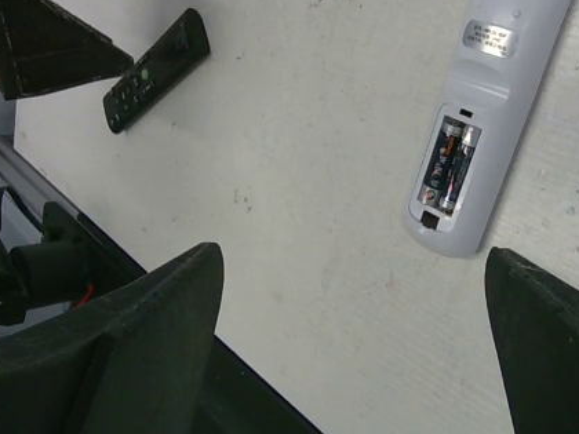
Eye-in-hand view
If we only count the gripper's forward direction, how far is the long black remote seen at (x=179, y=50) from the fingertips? 0.262 metres along the approach axis.
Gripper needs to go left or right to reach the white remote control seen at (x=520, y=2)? Right, I think.
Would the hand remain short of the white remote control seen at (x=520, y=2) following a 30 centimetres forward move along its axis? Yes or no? No
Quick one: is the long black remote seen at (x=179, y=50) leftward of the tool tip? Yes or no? Yes
